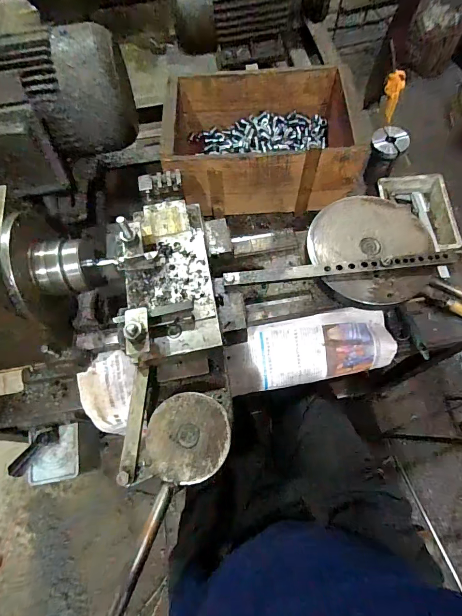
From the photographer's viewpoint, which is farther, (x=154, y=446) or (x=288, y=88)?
(x=288, y=88)

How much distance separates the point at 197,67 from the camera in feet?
3.309

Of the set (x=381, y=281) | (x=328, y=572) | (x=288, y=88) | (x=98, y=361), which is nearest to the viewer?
(x=328, y=572)

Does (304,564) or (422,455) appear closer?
(304,564)

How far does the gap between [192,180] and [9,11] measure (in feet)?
3.001

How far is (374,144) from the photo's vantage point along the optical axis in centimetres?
70.3

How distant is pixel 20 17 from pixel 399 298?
4.310 ft

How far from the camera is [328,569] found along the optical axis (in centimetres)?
40.7

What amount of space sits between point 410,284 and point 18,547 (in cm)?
142.5

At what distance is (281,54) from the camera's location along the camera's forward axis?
840 mm

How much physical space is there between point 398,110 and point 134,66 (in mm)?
1834

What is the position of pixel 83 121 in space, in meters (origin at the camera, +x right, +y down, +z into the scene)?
(-0.248, -0.314, 0.589)

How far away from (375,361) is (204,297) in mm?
340

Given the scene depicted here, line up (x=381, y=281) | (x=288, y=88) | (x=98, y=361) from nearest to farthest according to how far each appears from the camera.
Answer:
(x=381, y=281) < (x=98, y=361) < (x=288, y=88)

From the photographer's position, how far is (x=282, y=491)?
535mm

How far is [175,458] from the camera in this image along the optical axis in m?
0.404

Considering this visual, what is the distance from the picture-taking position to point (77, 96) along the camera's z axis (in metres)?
0.565

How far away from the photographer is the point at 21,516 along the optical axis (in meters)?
1.178

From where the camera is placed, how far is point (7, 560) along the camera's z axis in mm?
1131

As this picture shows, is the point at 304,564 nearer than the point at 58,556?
Yes

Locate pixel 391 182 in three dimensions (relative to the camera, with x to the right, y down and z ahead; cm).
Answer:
(33.1, -26.0, 72.4)

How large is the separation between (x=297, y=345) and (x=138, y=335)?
298 mm

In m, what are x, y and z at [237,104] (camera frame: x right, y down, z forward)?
(0.013, -0.440, 0.757)
